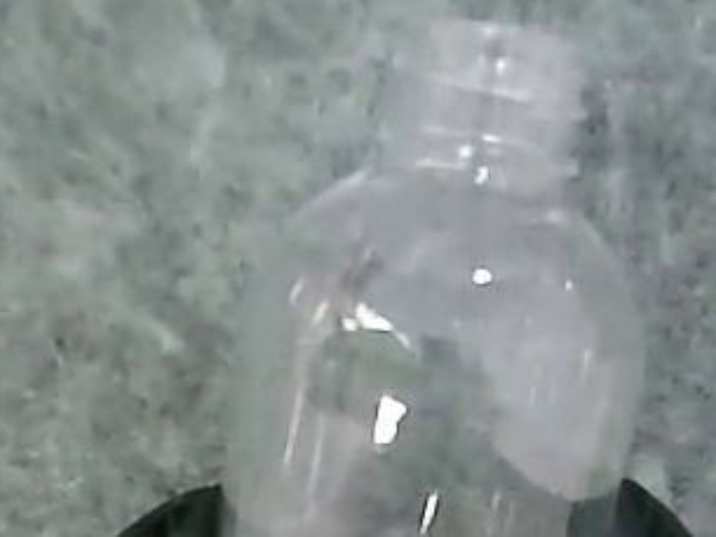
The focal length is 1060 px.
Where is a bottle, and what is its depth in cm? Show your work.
Location: (440, 395)
Edges: (229, 450), (612, 508)
Size in pixels = √((612 − 229)² + (508 − 450)²) = 387 px
True size ≈ 4.7 cm
Distance = focal length × true size / size in pixels = 1060 × 4.7 / 387 = 12.9 cm
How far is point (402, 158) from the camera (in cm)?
11.7
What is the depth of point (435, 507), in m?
0.128
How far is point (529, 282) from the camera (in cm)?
12.0
